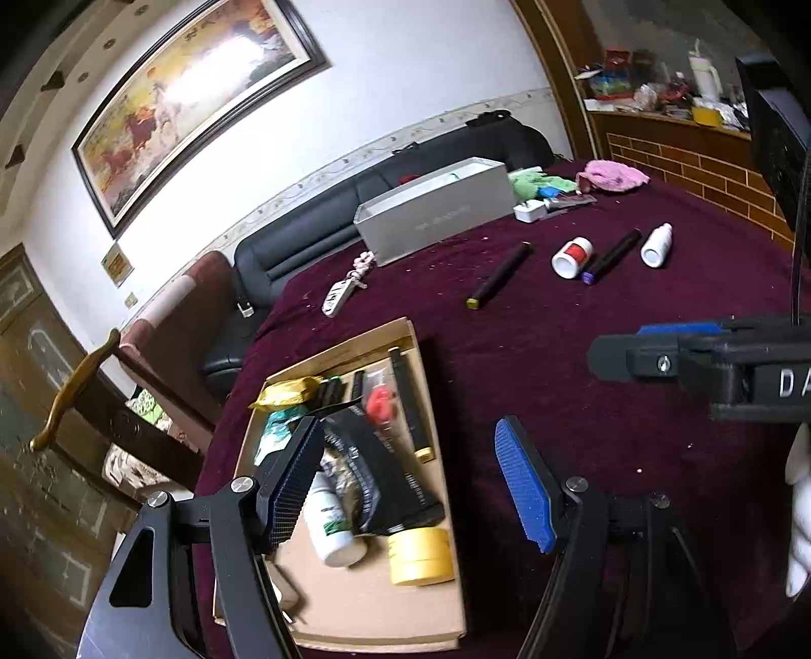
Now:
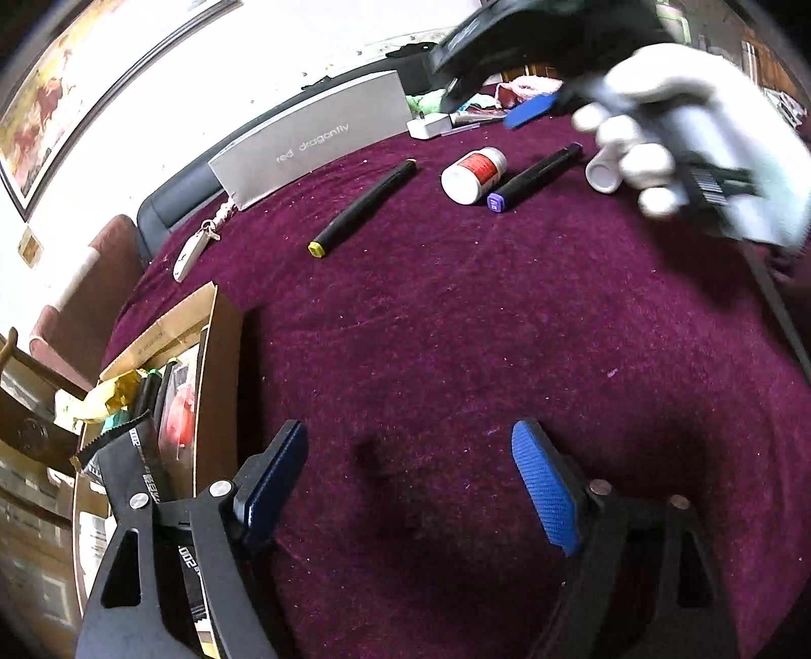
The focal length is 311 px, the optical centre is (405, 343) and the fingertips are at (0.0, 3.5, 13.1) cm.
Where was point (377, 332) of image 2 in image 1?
[528, 355]
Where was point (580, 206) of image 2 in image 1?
[639, 279]
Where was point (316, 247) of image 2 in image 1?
[474, 302]
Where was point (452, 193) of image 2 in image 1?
[559, 272]
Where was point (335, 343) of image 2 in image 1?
[501, 361]
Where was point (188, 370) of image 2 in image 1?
[381, 377]
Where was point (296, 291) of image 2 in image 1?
[461, 329]
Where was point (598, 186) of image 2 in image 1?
[649, 263]
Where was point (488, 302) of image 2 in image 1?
[592, 338]
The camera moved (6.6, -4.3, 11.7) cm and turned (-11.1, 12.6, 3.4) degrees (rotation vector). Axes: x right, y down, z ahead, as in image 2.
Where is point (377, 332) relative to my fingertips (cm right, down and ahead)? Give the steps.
In image 1: (528, 355)
Lens distortion: too large to triangulate
Estimated depth ≈ 17.0 cm
Right of the camera = (x - centre x) × depth / focal length = (377 - 405) × 17.0 / 311 = -1.5 cm
Down from the camera = (y - centre y) × depth / focal length = (332 - 343) × 17.0 / 311 = -0.6 cm
From the fingertips = (right, down, depth) - fingertips = (-1.5, -0.6, 17.0) - (0.0, 3.5, 13.1) = (-1.5, -4.1, 3.9) cm
Between the fingers? no
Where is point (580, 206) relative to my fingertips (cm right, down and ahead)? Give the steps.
In image 1: (639, 279)
Lens distortion: too large to triangulate
Estimated depth ≈ 18.3 cm
Right of the camera ≈ 12.6 cm
Down from the camera ≈ -9.9 cm
From the fingertips = (right, down, depth) - fingertips = (12.6, -9.9, 18.3) - (0.0, 3.5, 13.1) = (12.6, -13.4, 5.2) cm
Between the fingers? no
